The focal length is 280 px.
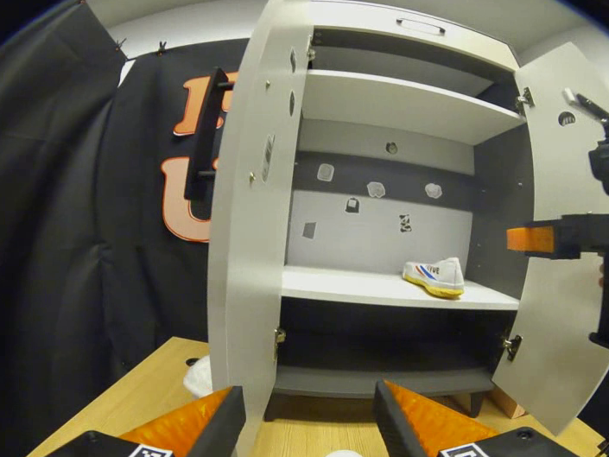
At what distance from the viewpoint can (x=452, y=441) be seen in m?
0.06

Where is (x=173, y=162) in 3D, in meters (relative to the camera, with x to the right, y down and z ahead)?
(-0.396, -0.238, 0.757)

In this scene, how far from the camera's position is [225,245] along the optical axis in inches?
6.35

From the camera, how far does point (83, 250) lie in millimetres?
617

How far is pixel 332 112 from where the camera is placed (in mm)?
587

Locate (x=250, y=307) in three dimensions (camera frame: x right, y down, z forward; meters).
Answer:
(-0.045, 0.074, 0.219)

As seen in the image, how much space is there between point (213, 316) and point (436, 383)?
0.46 meters

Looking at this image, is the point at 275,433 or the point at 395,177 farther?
the point at 395,177

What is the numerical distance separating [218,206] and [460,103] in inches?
20.35

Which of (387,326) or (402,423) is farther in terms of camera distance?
(387,326)

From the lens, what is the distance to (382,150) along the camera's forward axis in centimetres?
61.0

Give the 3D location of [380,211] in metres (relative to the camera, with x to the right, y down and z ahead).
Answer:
(0.171, -0.047, 0.609)

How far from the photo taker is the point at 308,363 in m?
0.46

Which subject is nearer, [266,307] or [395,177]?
[266,307]

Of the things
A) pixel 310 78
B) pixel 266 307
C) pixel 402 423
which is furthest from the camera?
pixel 310 78

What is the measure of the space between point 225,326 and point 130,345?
80.8 centimetres

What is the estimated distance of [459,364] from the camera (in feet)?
1.46

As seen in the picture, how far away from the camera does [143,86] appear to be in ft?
2.51

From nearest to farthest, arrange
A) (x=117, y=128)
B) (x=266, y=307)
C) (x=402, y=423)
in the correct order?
(x=402, y=423)
(x=266, y=307)
(x=117, y=128)

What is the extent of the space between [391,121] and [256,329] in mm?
575

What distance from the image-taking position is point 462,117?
47.5 centimetres

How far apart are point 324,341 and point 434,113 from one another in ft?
2.01

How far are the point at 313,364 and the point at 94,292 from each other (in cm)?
67.2
